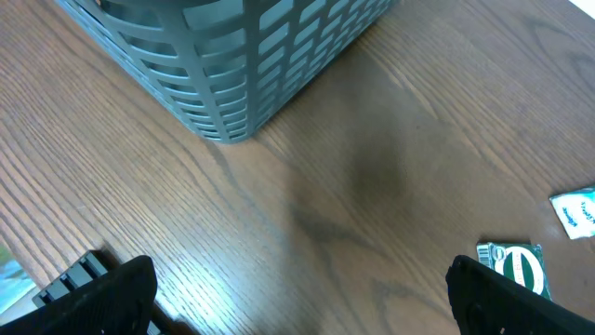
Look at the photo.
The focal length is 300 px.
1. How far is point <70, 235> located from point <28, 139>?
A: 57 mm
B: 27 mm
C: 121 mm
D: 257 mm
C
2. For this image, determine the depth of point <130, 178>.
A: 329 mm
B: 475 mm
A
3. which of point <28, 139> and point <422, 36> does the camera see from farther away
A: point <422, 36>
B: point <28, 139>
A
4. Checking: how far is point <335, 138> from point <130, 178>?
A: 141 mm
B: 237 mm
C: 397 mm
B
